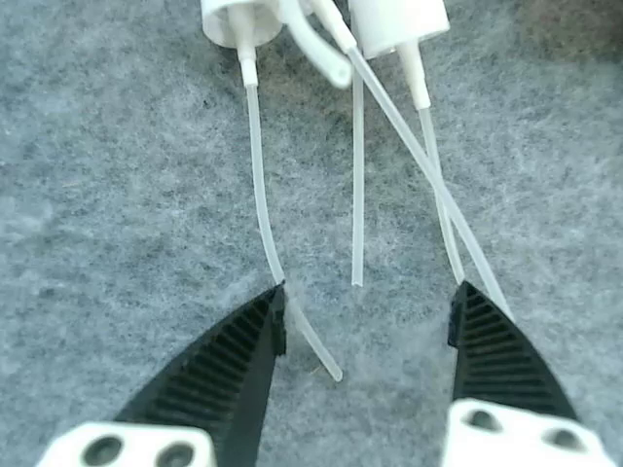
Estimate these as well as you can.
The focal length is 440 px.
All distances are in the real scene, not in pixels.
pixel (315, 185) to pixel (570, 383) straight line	9.6 centimetres
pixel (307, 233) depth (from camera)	13.4 centimetres
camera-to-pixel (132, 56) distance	13.8 centimetres
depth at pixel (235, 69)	13.7 centimetres
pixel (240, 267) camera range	13.4 centimetres
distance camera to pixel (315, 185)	13.5 centimetres
